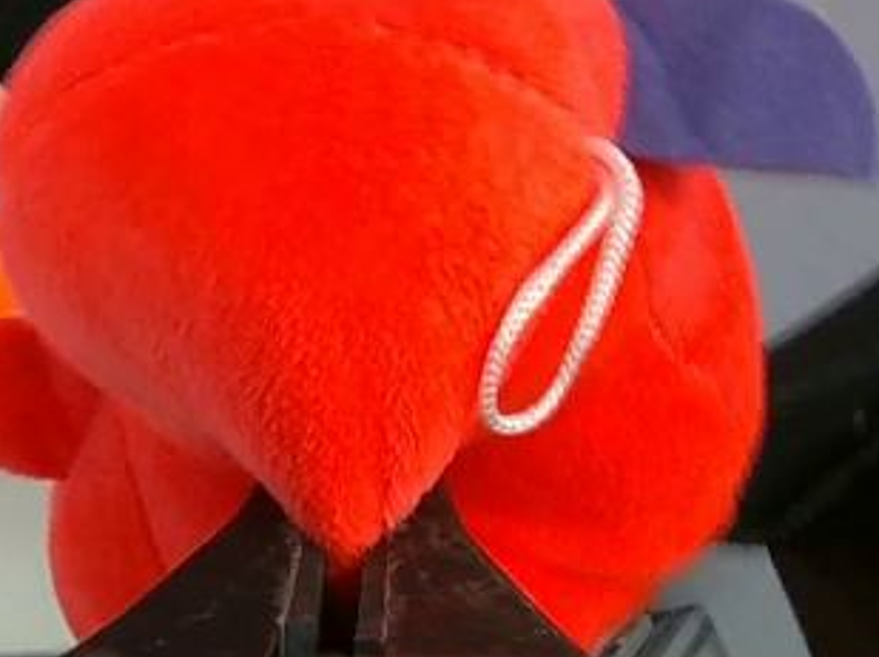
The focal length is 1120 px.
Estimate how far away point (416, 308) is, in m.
0.11
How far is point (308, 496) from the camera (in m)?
0.10
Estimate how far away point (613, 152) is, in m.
0.12
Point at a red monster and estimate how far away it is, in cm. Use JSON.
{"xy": [342, 206], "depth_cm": 11.0}
